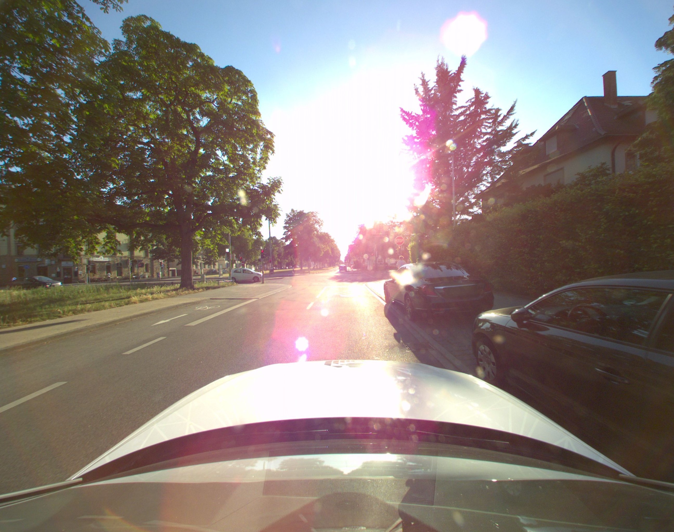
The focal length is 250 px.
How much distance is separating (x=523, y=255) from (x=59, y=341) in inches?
464

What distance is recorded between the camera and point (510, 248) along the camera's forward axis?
28.4 feet

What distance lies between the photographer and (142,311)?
7.69 metres

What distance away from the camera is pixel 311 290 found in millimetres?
15307

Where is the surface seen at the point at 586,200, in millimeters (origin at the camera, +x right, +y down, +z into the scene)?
(5885, -1530, 6068)

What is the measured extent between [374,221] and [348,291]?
153ft

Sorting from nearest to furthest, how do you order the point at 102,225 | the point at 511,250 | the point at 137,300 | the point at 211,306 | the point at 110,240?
the point at 511,250 → the point at 211,306 → the point at 137,300 → the point at 102,225 → the point at 110,240

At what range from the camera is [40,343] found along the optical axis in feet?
15.9

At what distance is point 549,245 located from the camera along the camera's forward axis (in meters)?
7.10

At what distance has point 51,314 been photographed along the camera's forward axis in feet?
23.9

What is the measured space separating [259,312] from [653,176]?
30.4 feet

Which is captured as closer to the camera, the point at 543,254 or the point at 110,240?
the point at 543,254

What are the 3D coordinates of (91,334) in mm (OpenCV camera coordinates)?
(-5447, 1507, 5499)

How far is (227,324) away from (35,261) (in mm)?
60714

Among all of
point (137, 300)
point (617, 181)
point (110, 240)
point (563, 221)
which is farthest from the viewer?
point (110, 240)

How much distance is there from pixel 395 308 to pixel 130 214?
15562 mm

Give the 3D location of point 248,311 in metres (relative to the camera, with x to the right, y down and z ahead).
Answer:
(-2.97, 1.46, 8.01)

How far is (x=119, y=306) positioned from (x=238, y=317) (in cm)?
518

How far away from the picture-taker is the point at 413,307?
21.1 feet

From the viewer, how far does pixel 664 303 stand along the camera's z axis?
1.48 m

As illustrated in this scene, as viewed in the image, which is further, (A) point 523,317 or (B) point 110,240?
(B) point 110,240

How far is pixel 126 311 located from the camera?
25.5ft

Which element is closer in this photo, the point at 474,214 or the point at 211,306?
the point at 211,306
